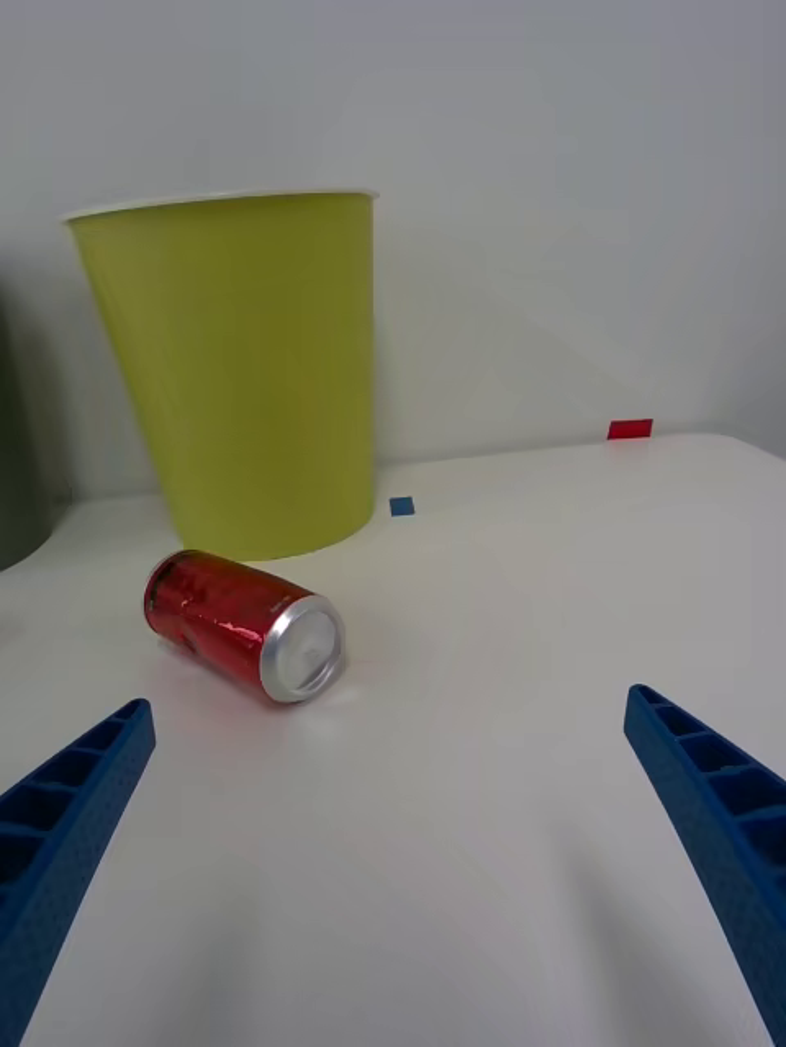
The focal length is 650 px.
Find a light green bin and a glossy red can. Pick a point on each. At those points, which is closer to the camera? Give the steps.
Light green bin: pixel (244, 378), depth ≈ 39.1 cm
Glossy red can: pixel (246, 622), depth ≈ 29.4 cm
Comparison: 29.4 < 39.1
Closer to the camera: glossy red can
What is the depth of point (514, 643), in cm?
33.9
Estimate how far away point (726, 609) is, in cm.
35.2
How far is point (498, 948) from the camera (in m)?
0.195
